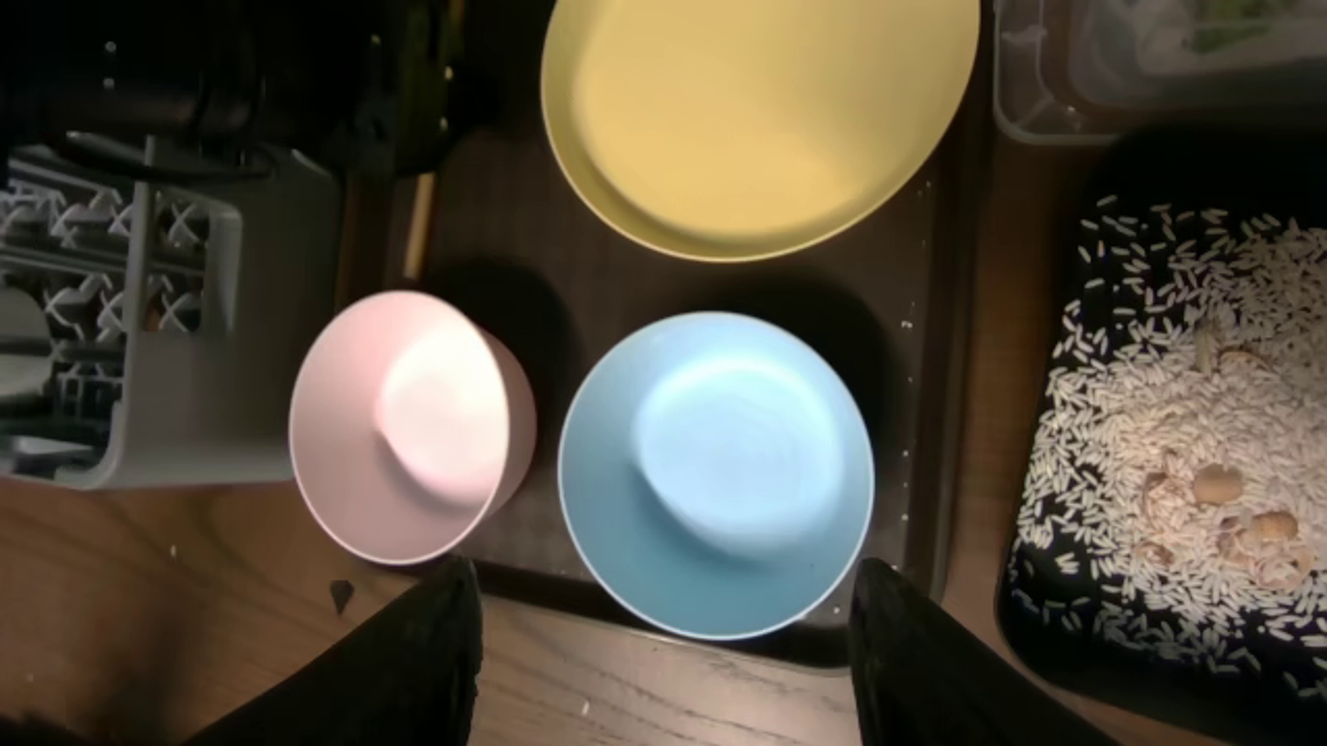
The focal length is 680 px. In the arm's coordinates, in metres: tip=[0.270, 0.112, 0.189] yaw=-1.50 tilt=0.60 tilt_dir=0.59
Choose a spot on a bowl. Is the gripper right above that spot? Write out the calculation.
Bowl: at (716, 469)
Where the gripper would land: (813, 494)
Gap right in the picture ~ -0.041 m
Gap up in the picture ~ 0.010 m
Picture right, in the arm's axes = (cos(yaw), sin(yaw)) = (cos(-1.50), sin(-1.50)) = (0.071, -0.997)
Picture up, in the arm's axes = (-sin(yaw), cos(yaw)) = (0.997, 0.071)
Move = gap right * picture right + gap up * picture up = -0.041 * (0.071, -0.997) + 0.010 * (0.997, 0.071) = (0.007, 0.042) m
New position = tip + move = (0.270, 0.112) + (0.007, 0.042) = (0.277, 0.154) m
Distance to move = sqrt(0.007**2 + 0.042**2) = 0.043 m
Lined up (within 0.02 m)? 0.043 >= 0.02, so no
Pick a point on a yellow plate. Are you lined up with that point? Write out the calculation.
Yellow plate: at (749, 115)
Where the gripper would land: (813, 494)
Gap right in the picture ~ -0.025 m
Gap up in the picture ~ 0.166 m
Picture right, in the arm's axes = (cos(yaw), sin(yaw)) = (cos(-1.50), sin(-1.50)) = (0.071, -0.997)
Picture up, in the arm's axes = (-sin(yaw), cos(yaw)) = (0.997, 0.071)
Move = gap right * picture right + gap up * picture up = -0.025 * (0.071, -0.997) + 0.166 * (0.997, 0.071) = (0.164, 0.037) m
New position = tip + move = (0.270, 0.112) + (0.164, 0.037) = (0.434, 0.149) m
Distance to move = sqrt(0.164**2 + 0.037**2) = 0.168 m
Lined up (within 0.02 m)? 0.168 >= 0.02, so no
